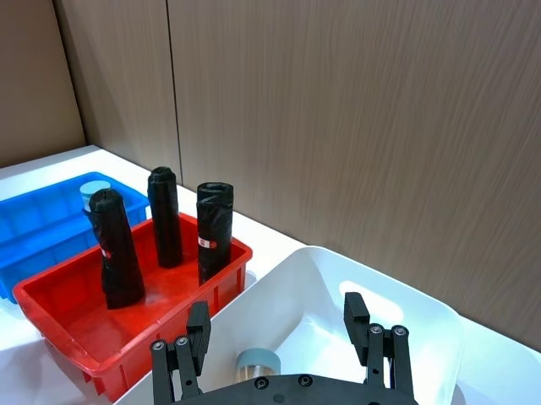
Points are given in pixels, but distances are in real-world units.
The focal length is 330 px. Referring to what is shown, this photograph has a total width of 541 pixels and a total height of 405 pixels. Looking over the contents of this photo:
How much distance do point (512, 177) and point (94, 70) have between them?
869 mm

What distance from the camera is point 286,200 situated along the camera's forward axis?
1.959 feet

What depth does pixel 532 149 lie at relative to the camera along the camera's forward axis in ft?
1.158

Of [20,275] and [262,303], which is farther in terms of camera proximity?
[20,275]

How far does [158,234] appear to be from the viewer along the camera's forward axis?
496 mm

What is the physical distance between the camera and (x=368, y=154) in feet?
1.539

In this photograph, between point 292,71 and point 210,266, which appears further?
point 292,71

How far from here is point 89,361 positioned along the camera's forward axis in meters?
0.311

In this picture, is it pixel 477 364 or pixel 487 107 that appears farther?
pixel 477 364

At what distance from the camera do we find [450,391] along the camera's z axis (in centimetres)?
26.1

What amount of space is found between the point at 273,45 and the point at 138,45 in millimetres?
338

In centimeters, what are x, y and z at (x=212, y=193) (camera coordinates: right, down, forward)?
(-7.0, -1.2, 41.4)

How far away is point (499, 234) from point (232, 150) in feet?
1.445

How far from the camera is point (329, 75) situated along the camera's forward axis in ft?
1.512

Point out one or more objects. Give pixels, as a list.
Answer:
- tub (91, 193)

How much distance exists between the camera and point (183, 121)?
2.225ft

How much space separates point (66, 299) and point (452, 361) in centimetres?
45.2

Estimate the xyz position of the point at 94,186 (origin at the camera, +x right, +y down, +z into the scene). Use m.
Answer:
(-0.299, -0.028, 0.567)
